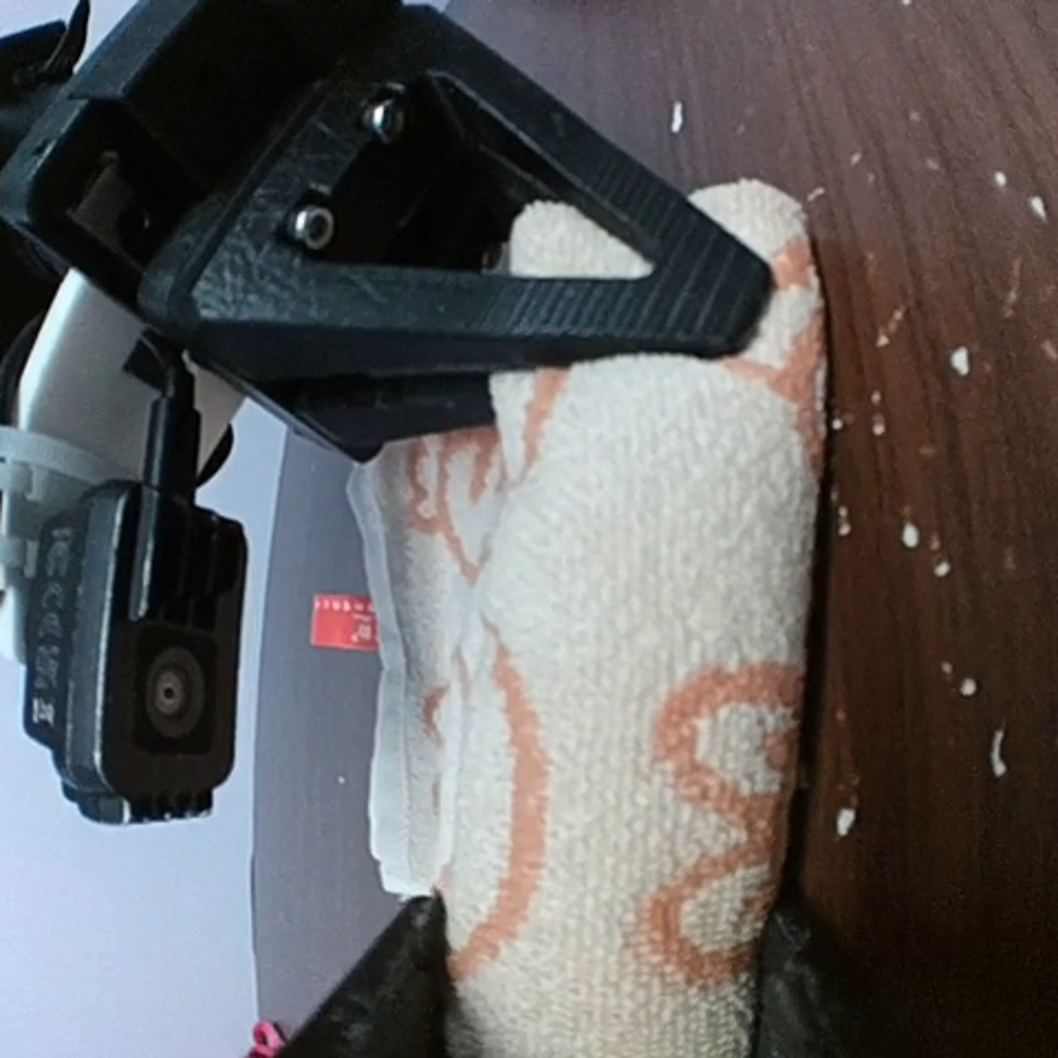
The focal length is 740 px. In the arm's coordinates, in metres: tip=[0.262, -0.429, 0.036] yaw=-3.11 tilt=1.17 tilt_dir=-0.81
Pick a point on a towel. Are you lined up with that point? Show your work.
Towel: at (589, 560)
Spot straight below the gripper: (599, 936)
Offset right in the image ≈ 0.020 m
Offset up in the image ≈ 0.046 m
Image right, in the arm's axes = (cos(yaw), sin(yaw)) = (cos(-3.11), sin(-3.11)) = (-1.000, -0.032)
Image up, in the arm's axes = (-sin(yaw), cos(yaw)) = (0.032, -1.000)
Move = offset right · image right + offset up · image up = 0.020 · (-1.000, -0.032) + 0.046 · (0.032, -1.000) = (-0.019, -0.047) m
Goal = tip + move = (0.262, -0.429) + (-0.019, -0.047) = (0.243, -0.476) m
Length of the move = √((-0.019)² + (-0.047)²) = 0.051 m
Lined up (within 0.02 m)? 0.051 ≥ 0.02, so no
